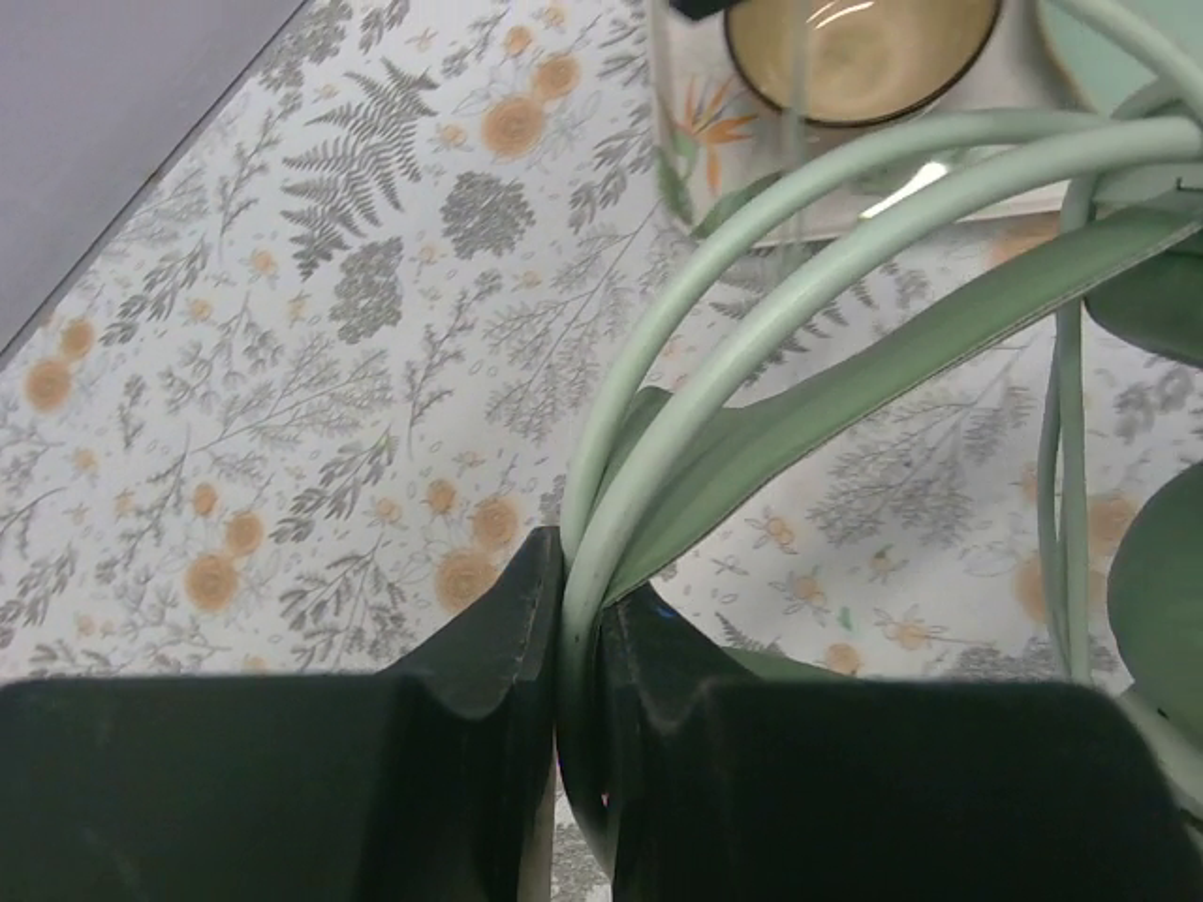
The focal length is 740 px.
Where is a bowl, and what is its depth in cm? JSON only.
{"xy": [884, 57], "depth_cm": 40.1}
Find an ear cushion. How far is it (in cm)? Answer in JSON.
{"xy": [1171, 653], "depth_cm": 17.8}
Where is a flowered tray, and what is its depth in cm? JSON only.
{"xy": [720, 155], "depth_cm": 43.1}
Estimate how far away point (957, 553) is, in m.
0.391
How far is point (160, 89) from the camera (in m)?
0.507
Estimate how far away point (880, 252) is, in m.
0.100
